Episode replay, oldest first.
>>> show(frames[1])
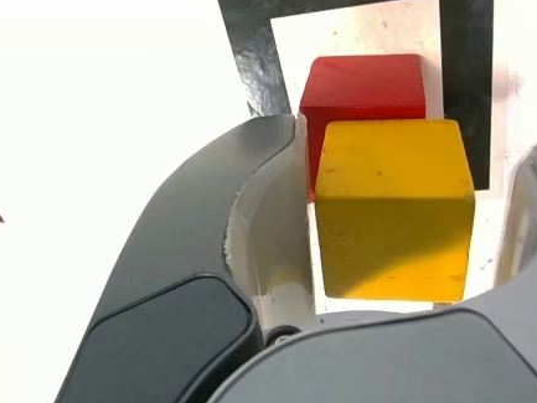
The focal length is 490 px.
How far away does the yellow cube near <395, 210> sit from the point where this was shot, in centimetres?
11.4
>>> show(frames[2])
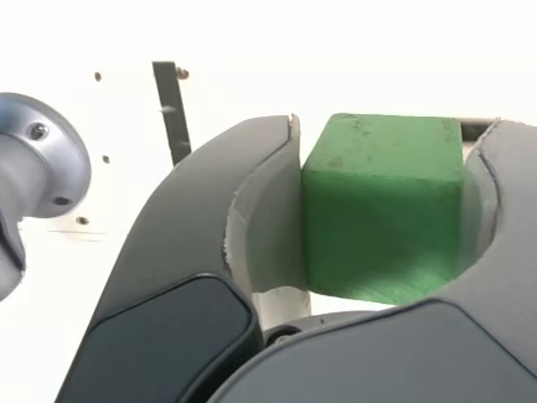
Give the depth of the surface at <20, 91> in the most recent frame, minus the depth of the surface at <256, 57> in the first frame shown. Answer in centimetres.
17.5
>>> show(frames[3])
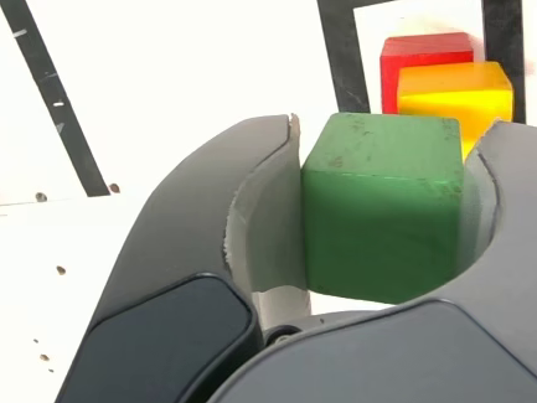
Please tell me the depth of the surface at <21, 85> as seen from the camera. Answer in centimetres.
31.8
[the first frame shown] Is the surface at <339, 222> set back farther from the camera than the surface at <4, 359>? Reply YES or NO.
NO
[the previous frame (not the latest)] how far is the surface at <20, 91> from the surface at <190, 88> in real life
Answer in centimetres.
13.2
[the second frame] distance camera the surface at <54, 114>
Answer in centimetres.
36.4
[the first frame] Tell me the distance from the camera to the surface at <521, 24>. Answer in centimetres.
15.8
